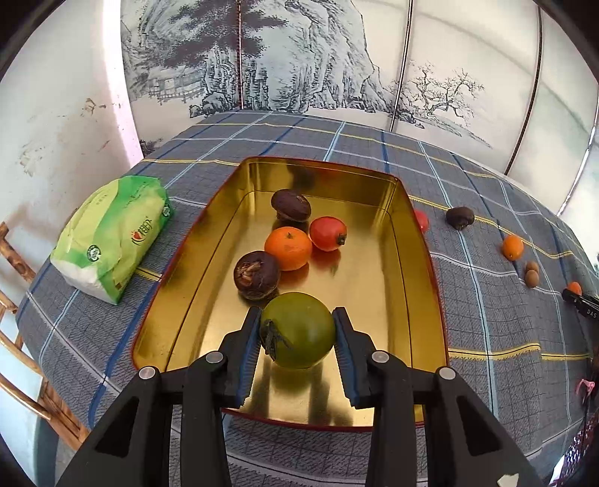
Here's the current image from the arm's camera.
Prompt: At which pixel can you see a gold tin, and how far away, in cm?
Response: (419, 284), 15.7 centimetres

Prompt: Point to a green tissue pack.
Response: (112, 236)

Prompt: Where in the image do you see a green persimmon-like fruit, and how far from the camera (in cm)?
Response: (300, 332), 9.0 centimetres

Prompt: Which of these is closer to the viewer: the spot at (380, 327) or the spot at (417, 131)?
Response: the spot at (380, 327)

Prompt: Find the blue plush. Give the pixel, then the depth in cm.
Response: not in this picture

